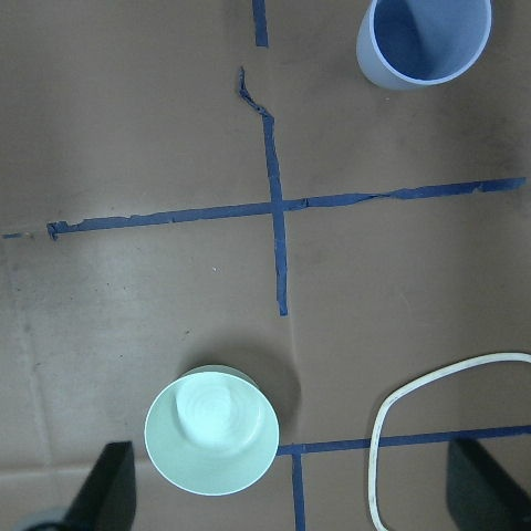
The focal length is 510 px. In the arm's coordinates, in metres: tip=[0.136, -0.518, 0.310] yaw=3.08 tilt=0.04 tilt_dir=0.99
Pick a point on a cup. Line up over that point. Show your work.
Cup: at (416, 43)
Spot straight below the gripper: (271, 285)
Error right in the picture ≈ 0.121 m
Error up in the picture ≈ 0.205 m
Picture right, in the arm's axes = (cos(yaw), sin(yaw)) = (cos(3.08), sin(3.08)) = (-0.998, 0.062)
Picture up, in the arm's axes = (-sin(yaw), cos(yaw)) = (-0.062, -0.998)
Move = error right × picture right + error up × picture up = 0.121 × (-0.998, 0.062) + 0.205 × (-0.062, -0.998) = (-0.133, -0.197) m
Goal = tip + move = (0.136, -0.518) + (-0.133, -0.197) = (0.003, -0.715) m
Distance to move = √((-0.133)² + (-0.197)²) = 0.238 m
Already lined up (within 0.02 m)? 0.238 ≥ 0.02, so no
